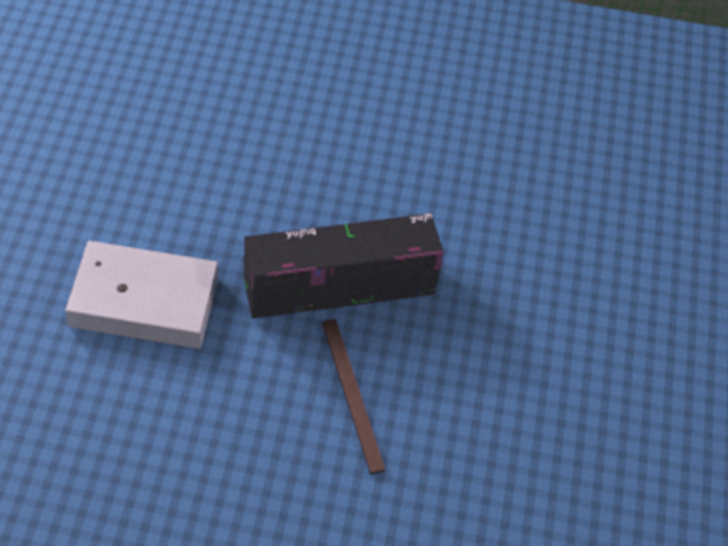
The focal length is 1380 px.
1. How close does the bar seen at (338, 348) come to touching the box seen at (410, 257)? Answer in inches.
0.4
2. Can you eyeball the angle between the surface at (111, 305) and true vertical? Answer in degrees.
90
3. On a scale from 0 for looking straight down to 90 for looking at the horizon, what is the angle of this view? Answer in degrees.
37
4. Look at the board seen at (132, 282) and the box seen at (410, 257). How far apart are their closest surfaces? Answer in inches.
0.6
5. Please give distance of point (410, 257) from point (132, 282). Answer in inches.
6.3
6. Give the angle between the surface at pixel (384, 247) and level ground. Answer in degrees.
0
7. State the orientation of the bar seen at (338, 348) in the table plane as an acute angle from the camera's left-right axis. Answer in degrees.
74
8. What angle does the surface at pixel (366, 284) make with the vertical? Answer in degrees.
0
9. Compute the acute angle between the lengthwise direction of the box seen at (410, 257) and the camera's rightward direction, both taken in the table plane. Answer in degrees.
13
